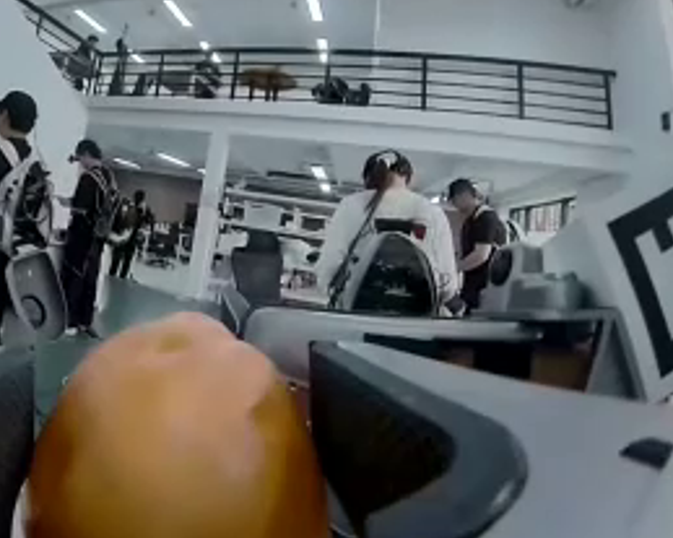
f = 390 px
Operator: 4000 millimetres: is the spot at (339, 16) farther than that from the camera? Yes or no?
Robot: yes
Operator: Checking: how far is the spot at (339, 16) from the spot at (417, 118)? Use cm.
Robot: approx. 259.6 centimetres
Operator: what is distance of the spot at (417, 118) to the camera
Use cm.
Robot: approx. 468.3 centimetres
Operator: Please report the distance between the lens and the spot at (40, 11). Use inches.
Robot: approx. 131.1 inches
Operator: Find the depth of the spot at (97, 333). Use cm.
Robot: approx. 288.0 centimetres
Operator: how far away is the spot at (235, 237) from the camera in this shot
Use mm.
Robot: approx. 5110 millimetres
